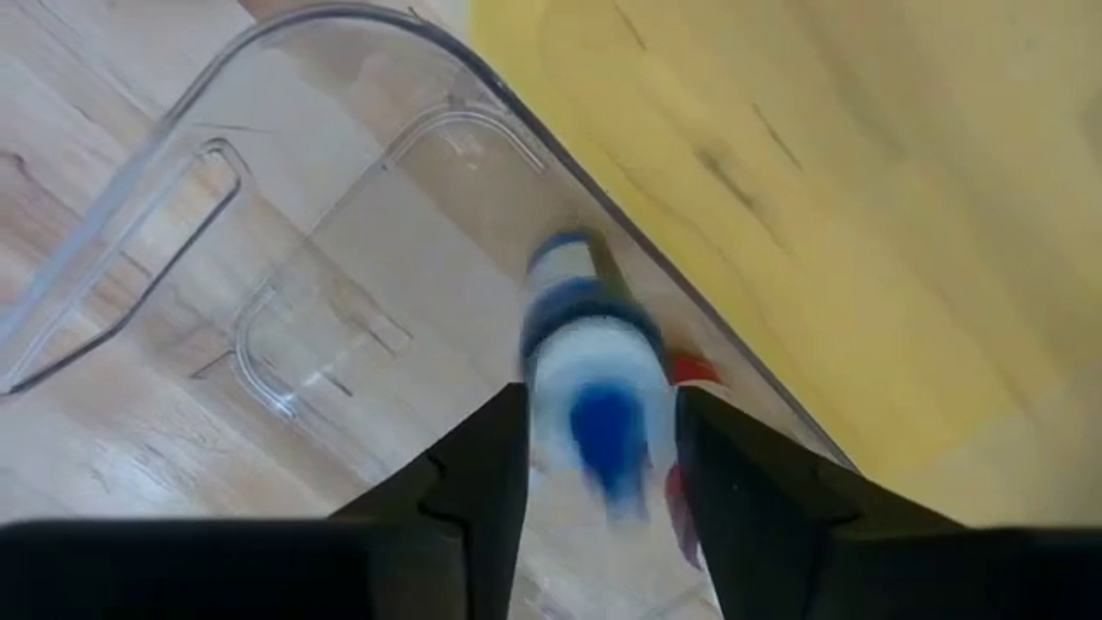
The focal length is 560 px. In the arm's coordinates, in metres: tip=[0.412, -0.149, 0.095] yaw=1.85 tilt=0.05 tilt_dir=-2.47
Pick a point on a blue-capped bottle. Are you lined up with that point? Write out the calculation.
Blue-capped bottle: pixel (589, 383)
Going straight down, the gripper lands at: (606, 408)
Offset right in the picture ~ -0.004 m
Offset up in the picture ~ 0.009 m
Picture right, in the arm's axes = (cos(yaw), sin(yaw)) = (cos(1.85), sin(1.85)) = (-0.276, 0.961)
Picture up, in the arm's axes = (-sin(yaw), cos(yaw)) = (-0.961, -0.276)
Move = offset right * picture right + offset up * picture up = -0.004 * (-0.276, 0.961) + 0.009 * (-0.961, -0.276) = (-0.008, -0.006) m
Target = tip + move = (0.412, -0.149) + (-0.008, -0.006) = (0.404, -0.155) m
Distance to move = sqrt((-0.008)**2 + (-0.006)**2) = 0.010 m
Lined up (within 0.02 m)? 0.010 < 0.02, so yes
